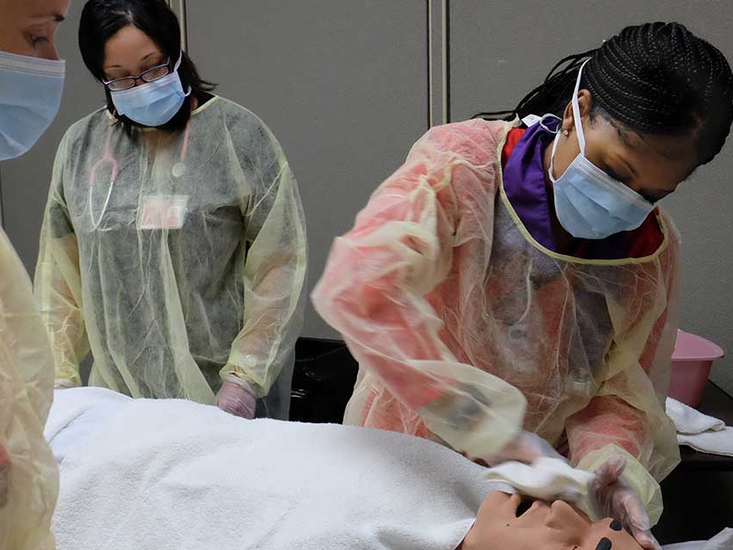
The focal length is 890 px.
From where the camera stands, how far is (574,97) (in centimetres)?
132

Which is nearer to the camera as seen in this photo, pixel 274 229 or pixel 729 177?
pixel 274 229

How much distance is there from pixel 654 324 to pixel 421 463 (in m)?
0.48

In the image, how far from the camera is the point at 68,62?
302 cm

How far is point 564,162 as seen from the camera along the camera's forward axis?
1.34 m

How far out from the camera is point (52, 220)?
1967mm

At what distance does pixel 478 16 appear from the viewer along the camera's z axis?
2.77 meters

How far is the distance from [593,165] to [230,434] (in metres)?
0.65

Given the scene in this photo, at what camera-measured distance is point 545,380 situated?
1.42 meters

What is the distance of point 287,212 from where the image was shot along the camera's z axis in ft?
6.42

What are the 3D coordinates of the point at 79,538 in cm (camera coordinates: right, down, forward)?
(-38, 35, 117)

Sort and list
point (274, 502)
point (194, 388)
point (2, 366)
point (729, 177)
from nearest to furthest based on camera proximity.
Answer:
point (2, 366) < point (274, 502) < point (194, 388) < point (729, 177)

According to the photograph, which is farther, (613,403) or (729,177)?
(729,177)

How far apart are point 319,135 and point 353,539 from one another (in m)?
2.04

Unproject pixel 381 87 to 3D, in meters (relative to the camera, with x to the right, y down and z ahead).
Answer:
(0.05, -0.61, 2.88)

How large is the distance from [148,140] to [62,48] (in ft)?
4.28

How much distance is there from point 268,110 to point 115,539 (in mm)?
2070

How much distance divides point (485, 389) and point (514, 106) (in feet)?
5.93

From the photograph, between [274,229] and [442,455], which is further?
[274,229]

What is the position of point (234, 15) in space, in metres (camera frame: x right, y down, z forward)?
(-0.45, -0.88, 2.99)

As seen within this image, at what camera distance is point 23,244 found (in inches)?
128

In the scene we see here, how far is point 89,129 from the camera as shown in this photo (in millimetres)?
2000

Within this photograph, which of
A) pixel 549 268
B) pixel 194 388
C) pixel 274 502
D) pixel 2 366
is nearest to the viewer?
pixel 2 366
